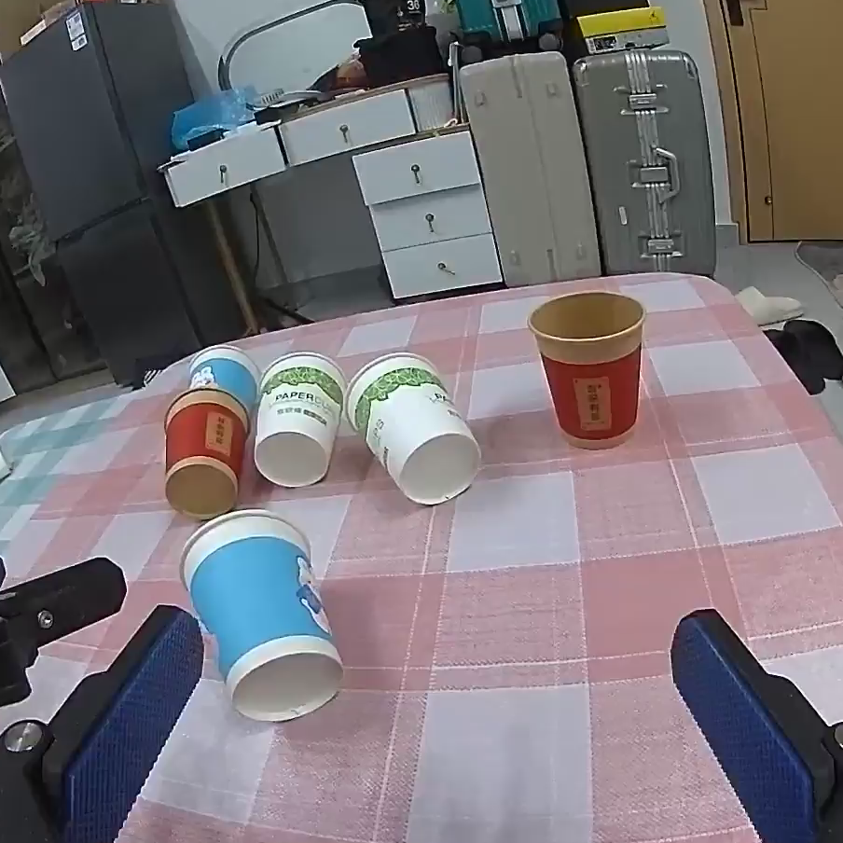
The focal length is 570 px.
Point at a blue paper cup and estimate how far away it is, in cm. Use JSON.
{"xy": [247, 568], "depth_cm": 25.2}
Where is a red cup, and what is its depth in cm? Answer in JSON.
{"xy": [573, 324], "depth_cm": 36.5}
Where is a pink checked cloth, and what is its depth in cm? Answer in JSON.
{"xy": [505, 829], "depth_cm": 18.8}
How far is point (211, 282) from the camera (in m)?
1.94
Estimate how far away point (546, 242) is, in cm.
158.0
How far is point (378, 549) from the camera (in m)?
0.34
